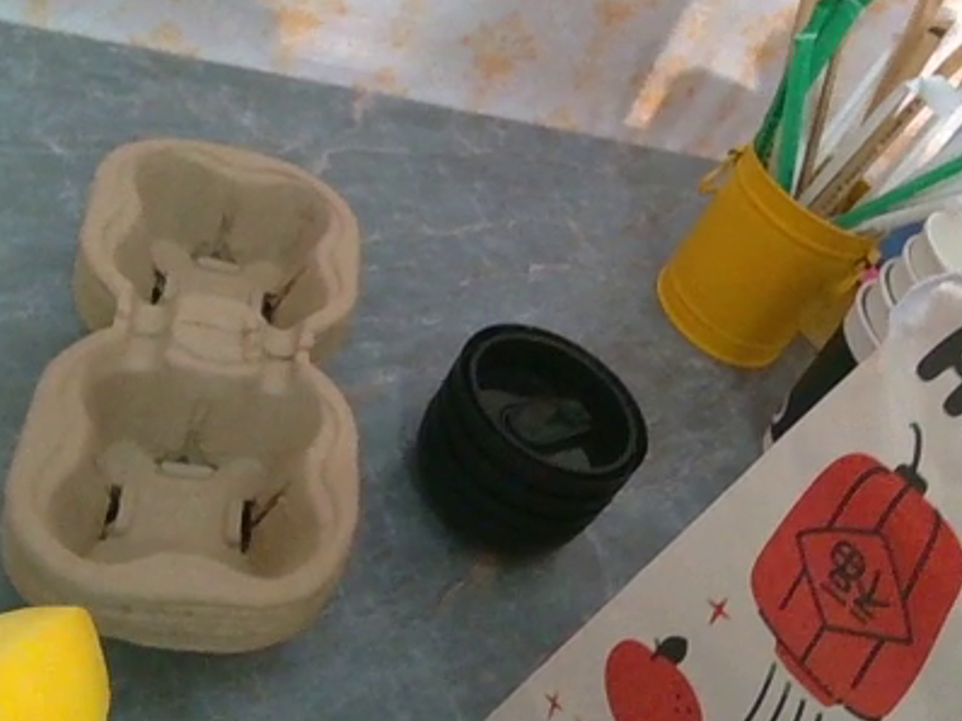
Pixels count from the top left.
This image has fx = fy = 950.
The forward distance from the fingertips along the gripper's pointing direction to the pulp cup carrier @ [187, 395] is 21.6 cm.
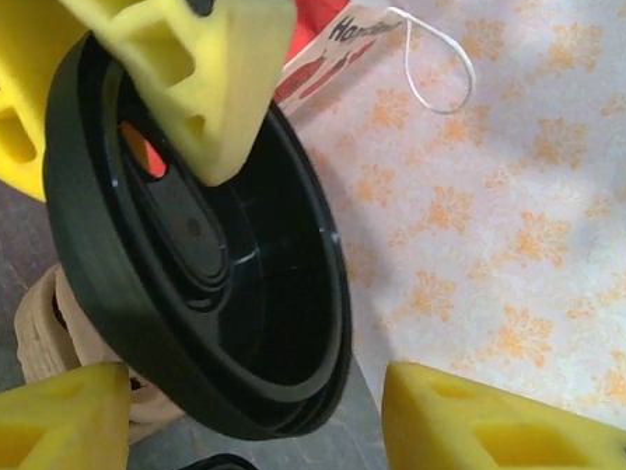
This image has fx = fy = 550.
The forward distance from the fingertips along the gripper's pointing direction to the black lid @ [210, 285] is 3.1 cm.
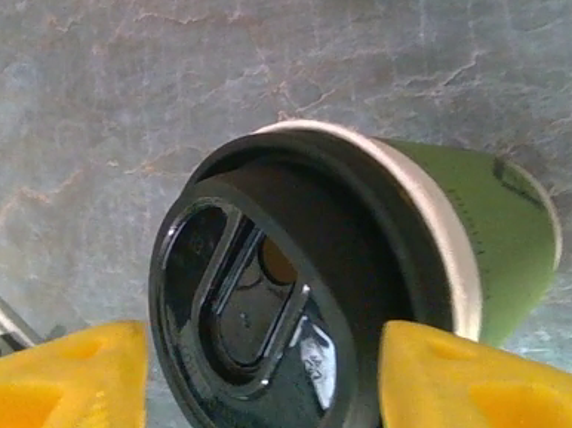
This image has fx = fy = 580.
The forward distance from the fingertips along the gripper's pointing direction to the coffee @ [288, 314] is 2.7 cm.
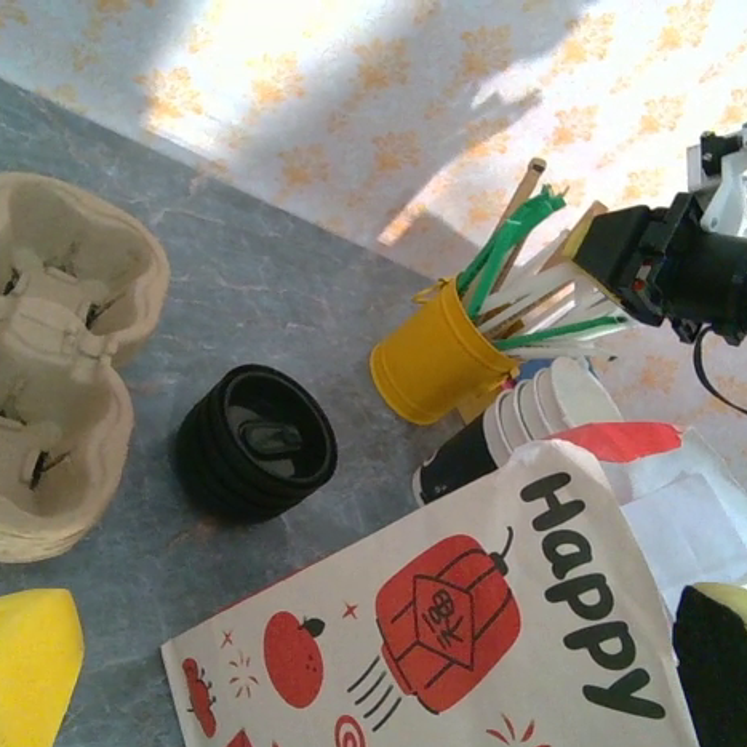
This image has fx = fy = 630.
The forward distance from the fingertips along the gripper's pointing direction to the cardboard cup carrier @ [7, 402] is 20.5 cm.
